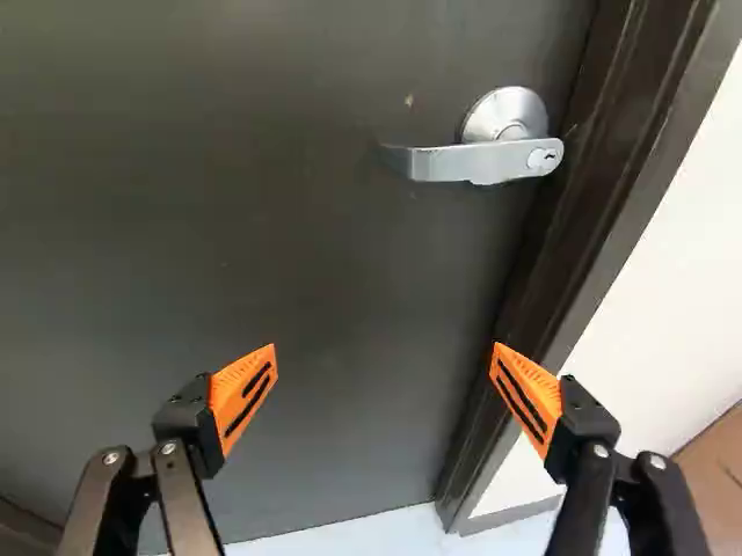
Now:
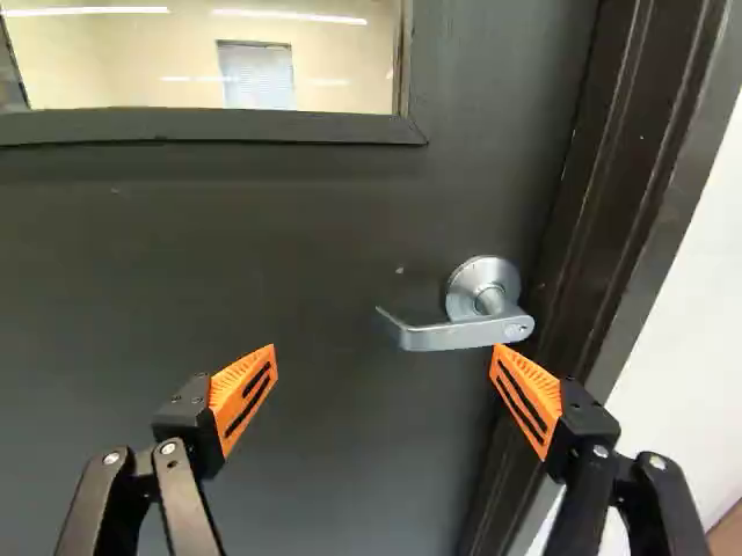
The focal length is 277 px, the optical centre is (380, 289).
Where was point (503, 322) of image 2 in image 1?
[529, 145]
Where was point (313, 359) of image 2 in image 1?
[313, 217]
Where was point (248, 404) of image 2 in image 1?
on the gripper
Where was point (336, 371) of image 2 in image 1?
[338, 234]
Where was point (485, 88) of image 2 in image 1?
out of view
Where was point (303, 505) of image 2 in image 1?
[310, 385]
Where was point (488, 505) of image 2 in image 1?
[488, 390]
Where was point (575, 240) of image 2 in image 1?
[618, 56]
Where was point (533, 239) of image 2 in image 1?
[567, 67]
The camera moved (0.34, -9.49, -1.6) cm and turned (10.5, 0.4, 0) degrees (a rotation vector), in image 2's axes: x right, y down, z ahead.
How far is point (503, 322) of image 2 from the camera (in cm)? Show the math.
In image 1: (529, 145)
Lens distortion: small
Corrected for the turn = (529, 145) rotated by (-10.5, -0.4, 0) degrees = (516, 205)
Parallax in y = 205 - 322 = -117 px
Pixels from centre = 205 - 289 = -84 px
Depth = (focal length · move down - pixels from centre · move ahead) / parallax = (277 · (-9.49) - (-84) · (-1.6)) / (-117) = (-2628.73 - 134.4) / (-117) = -2763.13 / (-117) = 23.6 cm
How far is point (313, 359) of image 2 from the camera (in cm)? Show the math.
In image 1: (313, 217)
Lens distortion: small
Corrected for the turn = (313, 217) rotated by (-10.5, -0.4, 0) degrees = (313, 269)
Parallax in y = 269 - 359 = -90 px
Pixels from centre = 269 - 289 = -20 px
Depth = (focal length · move down - pixels from centre · move ahead) / parallax = (277 · (-9.49) - (-20) · (-1.6)) / (-90) = (-2628.73 - 32) / (-90) = -2660.73 / (-90) = 29.6 cm
